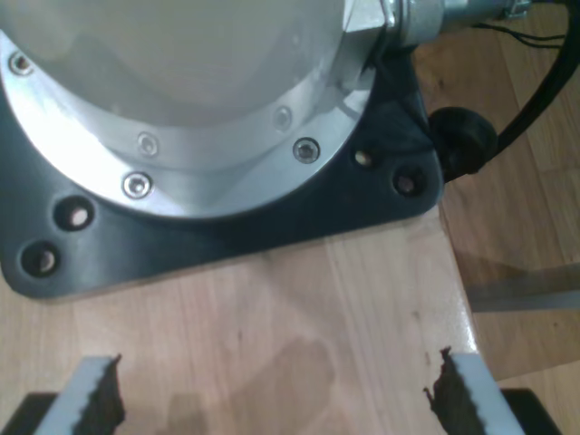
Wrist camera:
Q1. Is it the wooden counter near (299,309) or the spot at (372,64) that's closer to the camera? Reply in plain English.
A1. The spot at (372,64) is closest.

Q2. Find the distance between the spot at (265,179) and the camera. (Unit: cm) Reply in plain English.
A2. The spot at (265,179) sits about 15.8 cm away.

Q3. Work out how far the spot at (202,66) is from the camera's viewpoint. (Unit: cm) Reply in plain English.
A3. The spot at (202,66) sits about 8.4 cm away.

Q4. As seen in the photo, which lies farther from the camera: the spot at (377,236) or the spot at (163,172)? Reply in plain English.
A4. The spot at (377,236) is further away.

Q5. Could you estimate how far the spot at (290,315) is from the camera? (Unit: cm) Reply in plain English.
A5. That's 18.5 cm.

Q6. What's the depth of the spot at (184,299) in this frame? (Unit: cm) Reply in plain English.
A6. About 18.3 cm from the camera.

